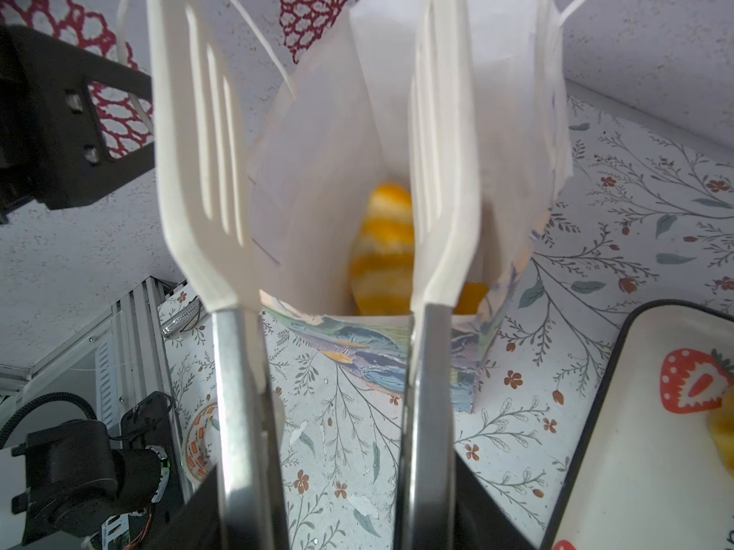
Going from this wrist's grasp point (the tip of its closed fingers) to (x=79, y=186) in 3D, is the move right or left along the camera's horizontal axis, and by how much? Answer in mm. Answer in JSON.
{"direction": "left", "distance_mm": 122}

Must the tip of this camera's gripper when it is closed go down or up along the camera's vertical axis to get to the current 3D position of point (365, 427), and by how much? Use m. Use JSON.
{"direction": "down", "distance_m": 0.111}

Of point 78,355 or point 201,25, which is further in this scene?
point 78,355

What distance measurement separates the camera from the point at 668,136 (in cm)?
40.4

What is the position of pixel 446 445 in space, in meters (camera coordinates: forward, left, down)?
(0.063, -0.015, 0.031)

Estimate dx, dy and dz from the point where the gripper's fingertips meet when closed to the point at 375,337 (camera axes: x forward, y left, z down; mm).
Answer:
(47, -12, -22)

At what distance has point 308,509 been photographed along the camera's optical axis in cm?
32.7

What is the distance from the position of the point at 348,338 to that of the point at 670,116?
528 mm

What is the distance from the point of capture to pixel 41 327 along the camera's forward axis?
487 mm

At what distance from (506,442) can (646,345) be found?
15.5cm

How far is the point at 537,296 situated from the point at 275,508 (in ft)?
1.191

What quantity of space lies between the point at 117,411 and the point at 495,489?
1.673 ft

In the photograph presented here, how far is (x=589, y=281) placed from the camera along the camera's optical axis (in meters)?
0.354

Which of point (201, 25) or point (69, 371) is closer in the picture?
point (201, 25)

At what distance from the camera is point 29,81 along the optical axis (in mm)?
110

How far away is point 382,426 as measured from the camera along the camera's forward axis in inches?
13.53

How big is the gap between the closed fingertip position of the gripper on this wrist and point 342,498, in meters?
0.286

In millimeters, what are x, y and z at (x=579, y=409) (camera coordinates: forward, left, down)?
(308, -197, 118)

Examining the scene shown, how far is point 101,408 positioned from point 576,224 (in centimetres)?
70.4

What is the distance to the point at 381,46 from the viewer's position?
0.223 metres

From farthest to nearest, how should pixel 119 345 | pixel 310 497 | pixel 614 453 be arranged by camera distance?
pixel 119 345 > pixel 310 497 > pixel 614 453

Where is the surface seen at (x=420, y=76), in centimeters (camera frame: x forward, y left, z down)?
(7.8, -1.3, -4.7)

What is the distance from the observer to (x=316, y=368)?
15.35 inches

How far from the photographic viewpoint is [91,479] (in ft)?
0.869

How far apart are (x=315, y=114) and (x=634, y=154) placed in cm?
41.1

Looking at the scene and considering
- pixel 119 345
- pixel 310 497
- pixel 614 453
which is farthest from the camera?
pixel 119 345

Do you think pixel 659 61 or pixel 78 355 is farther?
pixel 78 355
